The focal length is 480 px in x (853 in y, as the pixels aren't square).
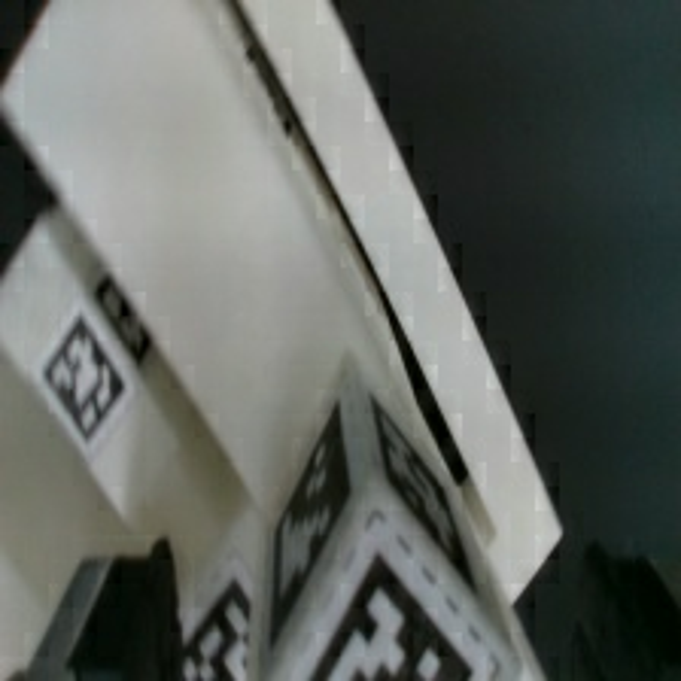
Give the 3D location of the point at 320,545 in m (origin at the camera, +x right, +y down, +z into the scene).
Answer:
(-0.004, 0.017, 0.070)

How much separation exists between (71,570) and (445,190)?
0.472ft

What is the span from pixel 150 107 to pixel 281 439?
40 millimetres

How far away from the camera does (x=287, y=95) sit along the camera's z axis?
0.157m

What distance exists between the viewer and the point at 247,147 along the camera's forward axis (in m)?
0.082

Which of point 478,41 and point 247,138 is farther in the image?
point 478,41

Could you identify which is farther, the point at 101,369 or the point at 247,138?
the point at 101,369

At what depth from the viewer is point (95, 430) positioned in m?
0.157

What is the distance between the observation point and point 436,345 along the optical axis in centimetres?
16.7

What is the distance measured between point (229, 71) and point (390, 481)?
0.150 feet

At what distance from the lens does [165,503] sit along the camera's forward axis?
164 mm

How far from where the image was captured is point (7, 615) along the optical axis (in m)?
0.094

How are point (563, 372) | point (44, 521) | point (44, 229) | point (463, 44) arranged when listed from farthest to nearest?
point (563, 372), point (463, 44), point (44, 229), point (44, 521)

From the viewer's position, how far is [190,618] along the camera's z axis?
0.326ft

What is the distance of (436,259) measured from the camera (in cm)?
16.1

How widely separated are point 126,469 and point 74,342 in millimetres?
28

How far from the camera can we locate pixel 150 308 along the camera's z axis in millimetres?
84

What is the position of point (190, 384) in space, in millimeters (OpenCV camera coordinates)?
(-28, 5, 88)

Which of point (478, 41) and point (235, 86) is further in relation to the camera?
point (478, 41)

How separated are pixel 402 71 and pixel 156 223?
121 mm

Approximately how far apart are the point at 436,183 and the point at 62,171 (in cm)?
13.9

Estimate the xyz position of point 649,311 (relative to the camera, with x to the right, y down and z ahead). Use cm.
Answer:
(13.0, -0.6, 20.7)

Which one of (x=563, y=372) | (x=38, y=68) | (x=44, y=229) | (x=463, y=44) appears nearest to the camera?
(x=38, y=68)
